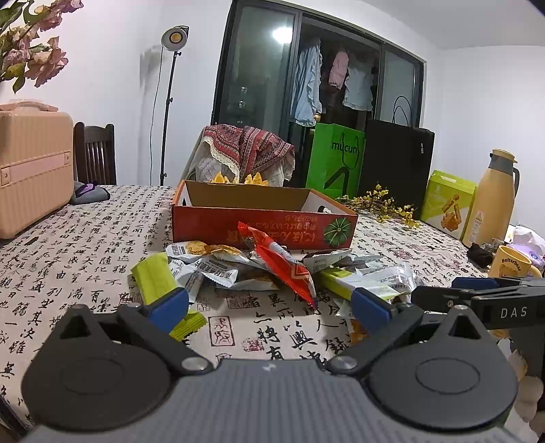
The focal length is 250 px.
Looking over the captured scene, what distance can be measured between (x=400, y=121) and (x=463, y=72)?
1.195 metres

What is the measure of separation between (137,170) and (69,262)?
1.785 metres

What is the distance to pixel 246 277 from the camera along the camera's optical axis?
31.0 cm

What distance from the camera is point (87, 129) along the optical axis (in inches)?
31.72

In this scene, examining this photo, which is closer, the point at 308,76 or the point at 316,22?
the point at 316,22

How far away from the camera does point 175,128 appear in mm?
1799

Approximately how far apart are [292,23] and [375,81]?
148.1 centimetres

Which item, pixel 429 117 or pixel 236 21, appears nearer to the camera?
pixel 236 21

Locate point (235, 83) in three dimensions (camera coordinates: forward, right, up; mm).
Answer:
(2017, -313, 1285)

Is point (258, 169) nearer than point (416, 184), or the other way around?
point (416, 184)

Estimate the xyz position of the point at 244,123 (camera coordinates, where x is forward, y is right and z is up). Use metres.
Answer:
(2.191, -0.245, 0.944)

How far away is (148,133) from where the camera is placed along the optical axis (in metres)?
1.738

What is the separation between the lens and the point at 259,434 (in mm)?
37

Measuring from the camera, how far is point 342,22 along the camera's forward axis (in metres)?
1.940

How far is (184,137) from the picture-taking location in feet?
6.121

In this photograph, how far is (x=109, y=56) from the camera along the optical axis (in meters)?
0.881

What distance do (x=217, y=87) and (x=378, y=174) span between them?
1.705 m

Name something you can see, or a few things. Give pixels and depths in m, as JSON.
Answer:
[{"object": "red packet", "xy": [286, 269], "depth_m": 0.277}, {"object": "lime-green packet", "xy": [155, 278], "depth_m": 0.261}]
